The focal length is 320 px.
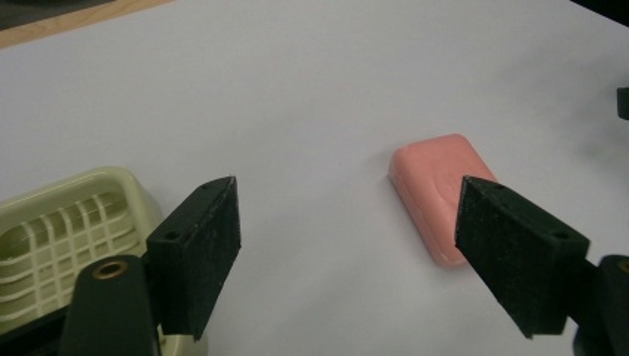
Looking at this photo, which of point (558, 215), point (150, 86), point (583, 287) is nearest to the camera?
point (583, 287)

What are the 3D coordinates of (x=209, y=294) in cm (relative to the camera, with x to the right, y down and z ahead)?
(-2.5, 2.8, 7.6)

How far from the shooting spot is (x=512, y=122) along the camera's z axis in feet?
0.839

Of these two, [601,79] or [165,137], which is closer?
[165,137]

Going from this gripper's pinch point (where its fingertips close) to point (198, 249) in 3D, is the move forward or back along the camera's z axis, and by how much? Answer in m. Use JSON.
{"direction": "back", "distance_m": 0.043}

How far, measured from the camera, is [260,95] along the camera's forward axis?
0.857 ft

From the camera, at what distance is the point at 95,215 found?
180 millimetres

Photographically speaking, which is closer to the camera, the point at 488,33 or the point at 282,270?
the point at 282,270

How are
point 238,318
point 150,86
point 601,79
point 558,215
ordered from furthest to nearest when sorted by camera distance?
point 601,79 → point 150,86 → point 558,215 → point 238,318

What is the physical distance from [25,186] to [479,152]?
31.2cm

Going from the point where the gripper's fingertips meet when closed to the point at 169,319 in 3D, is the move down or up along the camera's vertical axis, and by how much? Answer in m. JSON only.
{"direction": "down", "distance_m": 0.023}

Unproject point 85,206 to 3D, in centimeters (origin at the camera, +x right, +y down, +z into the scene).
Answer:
(-12.9, 1.6, 18.0)

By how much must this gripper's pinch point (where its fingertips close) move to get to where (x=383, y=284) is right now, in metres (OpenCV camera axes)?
(0.029, 0.052, 0.068)

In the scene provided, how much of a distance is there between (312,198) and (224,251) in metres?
0.127

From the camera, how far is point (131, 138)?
0.760 feet

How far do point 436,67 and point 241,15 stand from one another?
19.8cm

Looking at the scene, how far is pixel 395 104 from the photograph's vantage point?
0.262m

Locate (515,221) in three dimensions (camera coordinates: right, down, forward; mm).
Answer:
(47, 10, 74)

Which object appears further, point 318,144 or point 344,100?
point 344,100

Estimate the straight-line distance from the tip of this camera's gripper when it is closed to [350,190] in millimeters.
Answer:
103

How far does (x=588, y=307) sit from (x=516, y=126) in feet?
0.749

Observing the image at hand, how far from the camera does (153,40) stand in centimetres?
29.5

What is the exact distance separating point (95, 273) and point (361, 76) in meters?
0.256

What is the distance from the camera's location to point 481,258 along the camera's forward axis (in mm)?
87

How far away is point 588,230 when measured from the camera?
0.205 meters

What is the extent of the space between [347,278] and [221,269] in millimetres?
113

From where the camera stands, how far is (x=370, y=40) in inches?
12.17
